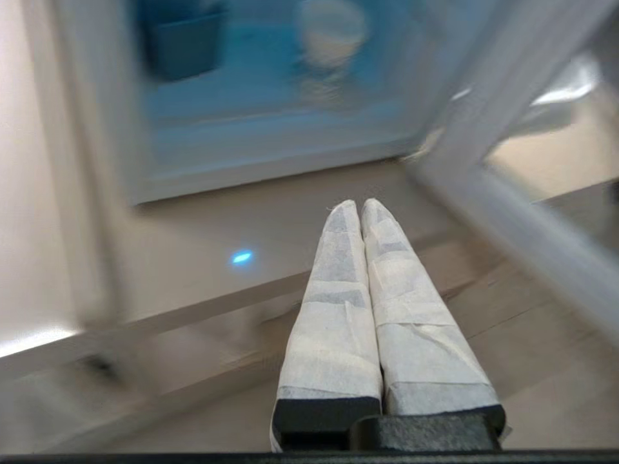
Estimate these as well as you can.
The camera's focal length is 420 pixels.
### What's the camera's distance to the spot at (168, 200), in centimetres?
About 47.5 cm.

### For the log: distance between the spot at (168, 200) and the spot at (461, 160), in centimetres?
roughly 33.7 cm

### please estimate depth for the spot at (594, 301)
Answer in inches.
Roughly 18.7 in from the viewpoint.

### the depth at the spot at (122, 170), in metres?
0.387 m from the camera.

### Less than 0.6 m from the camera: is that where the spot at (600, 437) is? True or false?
False

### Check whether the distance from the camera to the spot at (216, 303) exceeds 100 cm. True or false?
False

